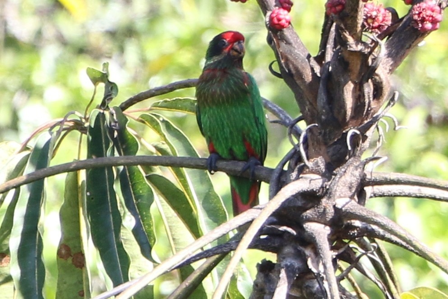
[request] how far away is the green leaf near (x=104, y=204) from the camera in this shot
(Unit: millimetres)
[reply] It's about 1052 mm away.
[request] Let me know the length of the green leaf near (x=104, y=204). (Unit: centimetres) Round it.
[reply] Roughly 17 cm.
